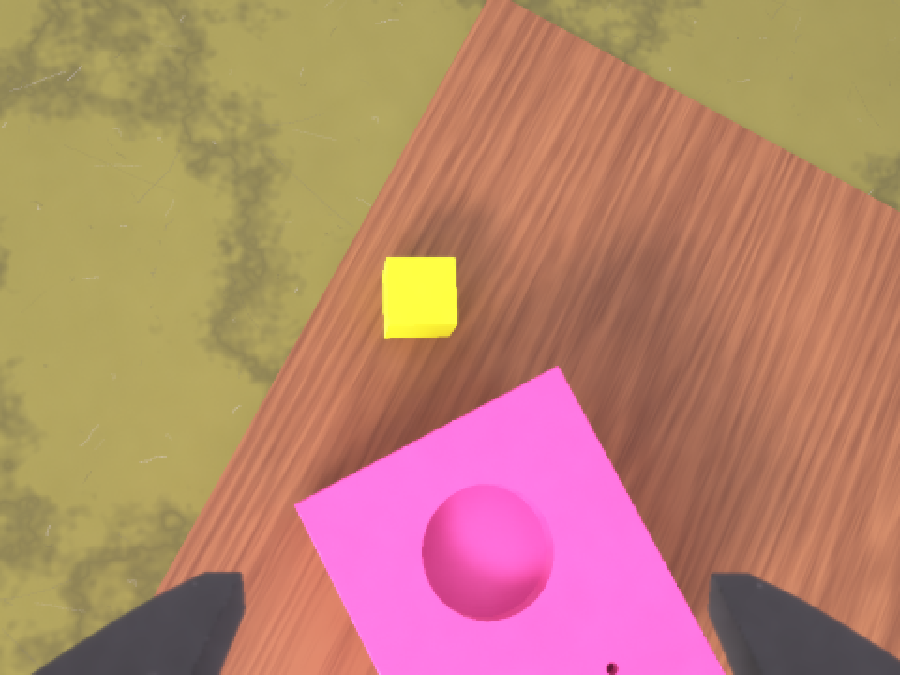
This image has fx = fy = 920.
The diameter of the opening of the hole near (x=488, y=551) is 4.8 cm.
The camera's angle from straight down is 13°.
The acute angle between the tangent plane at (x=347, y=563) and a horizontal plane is 0°.
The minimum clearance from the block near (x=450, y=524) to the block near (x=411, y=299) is 3.7 cm.
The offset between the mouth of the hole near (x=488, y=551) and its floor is 1.3 cm.
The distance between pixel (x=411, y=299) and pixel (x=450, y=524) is 10.1 cm.
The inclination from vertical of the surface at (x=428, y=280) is 90°.
